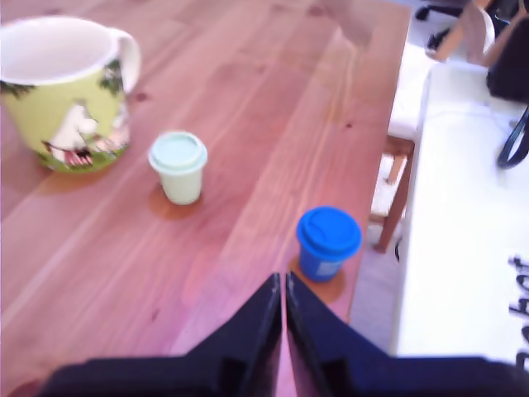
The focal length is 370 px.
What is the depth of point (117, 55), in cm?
24.3
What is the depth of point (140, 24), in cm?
42.8
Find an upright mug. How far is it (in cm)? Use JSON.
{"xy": [61, 90], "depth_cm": 21.7}
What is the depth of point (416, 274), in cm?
22.7
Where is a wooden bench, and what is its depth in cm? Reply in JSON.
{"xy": [248, 107], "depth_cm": 34.3}
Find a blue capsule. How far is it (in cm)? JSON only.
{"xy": [327, 241], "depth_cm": 20.2}
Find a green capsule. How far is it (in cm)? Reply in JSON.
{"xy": [178, 165], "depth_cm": 23.0}
